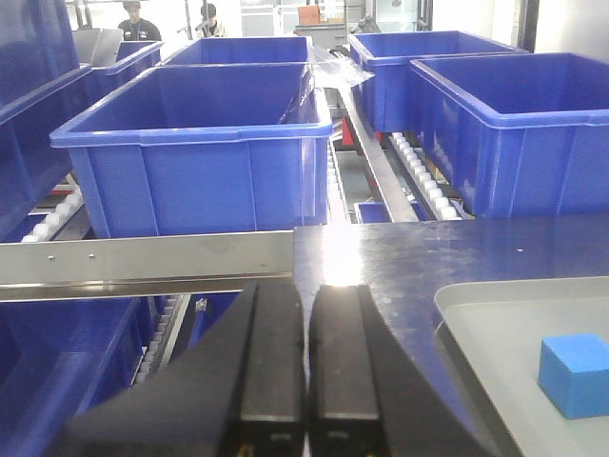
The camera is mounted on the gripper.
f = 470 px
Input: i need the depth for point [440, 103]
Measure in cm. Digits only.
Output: 83.1
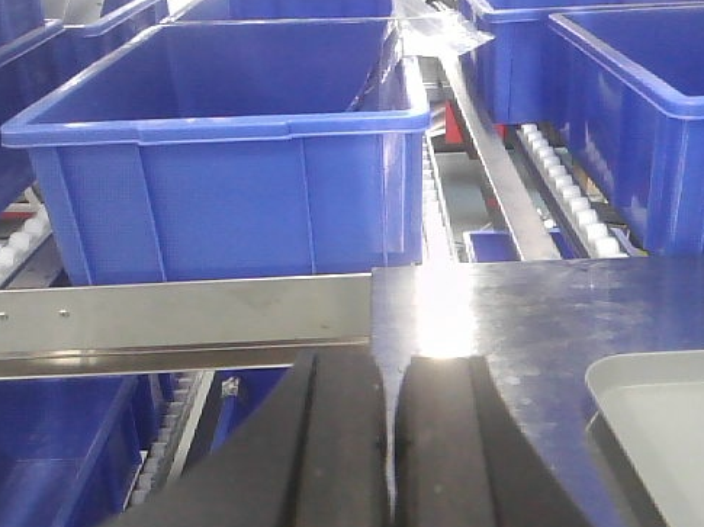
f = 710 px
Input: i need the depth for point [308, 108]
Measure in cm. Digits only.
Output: 102.5
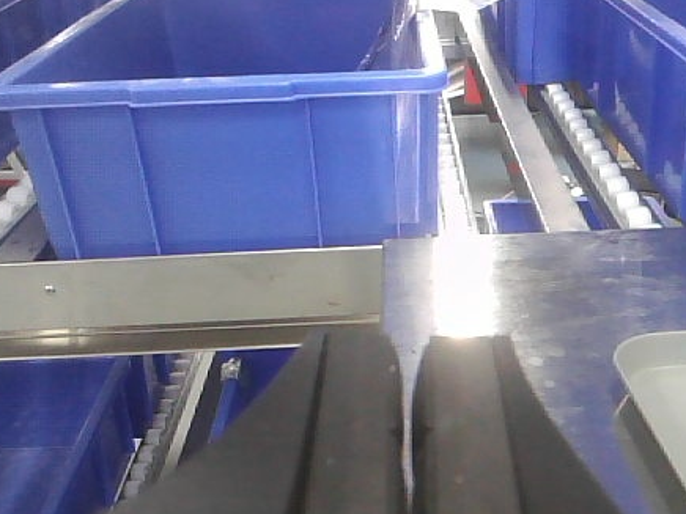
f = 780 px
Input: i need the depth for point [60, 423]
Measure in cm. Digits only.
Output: 126.1
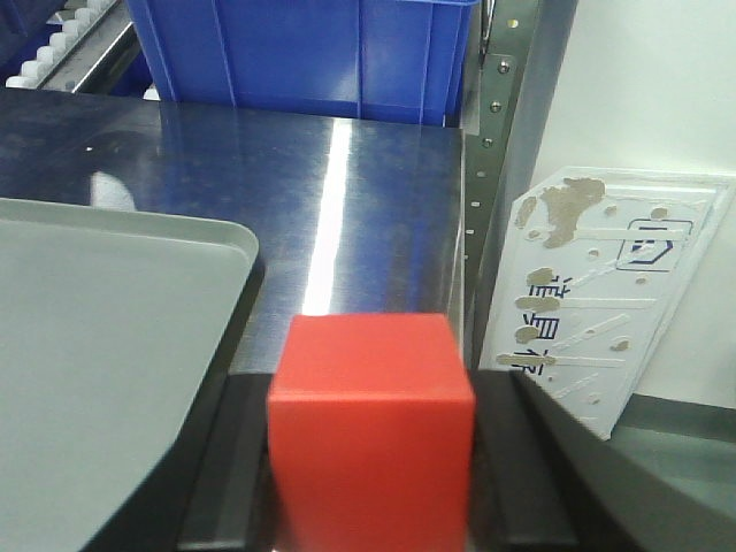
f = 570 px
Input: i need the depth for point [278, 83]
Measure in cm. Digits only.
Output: 58.4
